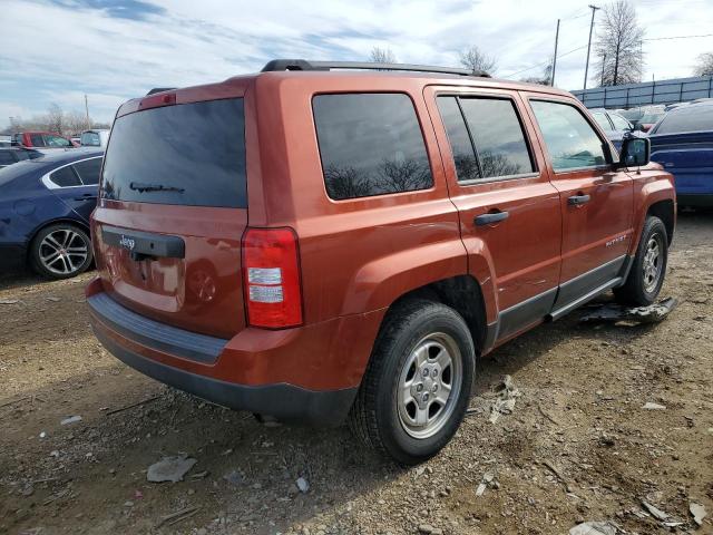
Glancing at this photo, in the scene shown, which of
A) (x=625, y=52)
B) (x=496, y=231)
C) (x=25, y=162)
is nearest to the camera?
(x=496, y=231)

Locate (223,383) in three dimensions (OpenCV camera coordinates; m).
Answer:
(-0.54, 0.47, 2.16)

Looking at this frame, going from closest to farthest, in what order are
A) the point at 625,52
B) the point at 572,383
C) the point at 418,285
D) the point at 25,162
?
the point at 418,285 < the point at 572,383 < the point at 25,162 < the point at 625,52

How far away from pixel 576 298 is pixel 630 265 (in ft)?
3.03

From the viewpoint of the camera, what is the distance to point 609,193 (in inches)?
154

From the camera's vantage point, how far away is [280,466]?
2.76 m

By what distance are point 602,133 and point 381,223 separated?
104 inches

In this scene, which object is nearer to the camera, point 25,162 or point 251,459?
point 251,459

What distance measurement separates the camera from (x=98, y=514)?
96.9 inches

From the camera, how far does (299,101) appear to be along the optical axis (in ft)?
7.13

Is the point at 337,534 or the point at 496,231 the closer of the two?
the point at 337,534

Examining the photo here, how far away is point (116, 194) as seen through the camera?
2848 mm

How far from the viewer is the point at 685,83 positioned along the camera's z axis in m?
43.8

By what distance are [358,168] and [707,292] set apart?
14.4 feet

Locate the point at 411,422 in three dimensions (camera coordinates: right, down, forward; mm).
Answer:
(273, 770, 2637)

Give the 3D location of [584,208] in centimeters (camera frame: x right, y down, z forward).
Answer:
(155, -40, 362)

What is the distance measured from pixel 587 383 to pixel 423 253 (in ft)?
5.81

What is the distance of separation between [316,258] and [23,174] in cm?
591

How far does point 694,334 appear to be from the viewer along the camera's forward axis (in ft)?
13.6

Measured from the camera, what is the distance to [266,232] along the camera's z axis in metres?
2.04

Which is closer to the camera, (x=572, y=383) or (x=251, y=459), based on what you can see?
(x=251, y=459)

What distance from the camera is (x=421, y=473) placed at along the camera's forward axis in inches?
105

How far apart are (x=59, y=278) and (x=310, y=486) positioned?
5.26 m
